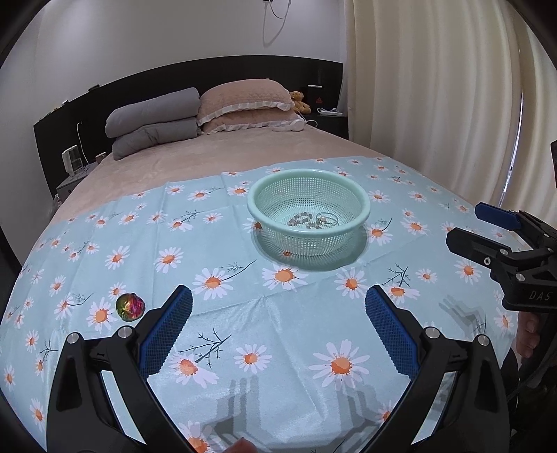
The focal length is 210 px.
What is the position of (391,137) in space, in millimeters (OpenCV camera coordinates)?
(814, -635, 1284)

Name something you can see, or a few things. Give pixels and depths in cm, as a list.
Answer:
- daisy cloth (243, 314): 25.5 cm
- iridescent bead (130, 306): 23.4 cm

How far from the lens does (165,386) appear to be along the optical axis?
0.164 m

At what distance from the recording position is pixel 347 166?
0.669 meters

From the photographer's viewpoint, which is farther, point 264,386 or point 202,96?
point 202,96

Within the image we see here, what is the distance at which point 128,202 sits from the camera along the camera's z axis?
20.12 inches

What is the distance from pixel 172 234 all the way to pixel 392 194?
0.530 meters

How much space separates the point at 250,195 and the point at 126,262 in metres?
0.262

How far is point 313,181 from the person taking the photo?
43.9 cm

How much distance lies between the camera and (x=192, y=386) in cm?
17.0

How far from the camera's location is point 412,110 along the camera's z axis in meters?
1.004

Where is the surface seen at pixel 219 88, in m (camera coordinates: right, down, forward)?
(-0.400, -0.953, 1.227)

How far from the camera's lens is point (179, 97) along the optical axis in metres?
1.054

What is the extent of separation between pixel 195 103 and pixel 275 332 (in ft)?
4.390

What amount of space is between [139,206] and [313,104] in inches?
68.77

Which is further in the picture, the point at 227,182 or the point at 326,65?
the point at 326,65

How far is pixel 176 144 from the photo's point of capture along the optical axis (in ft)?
3.621

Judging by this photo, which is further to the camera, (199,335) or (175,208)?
(175,208)
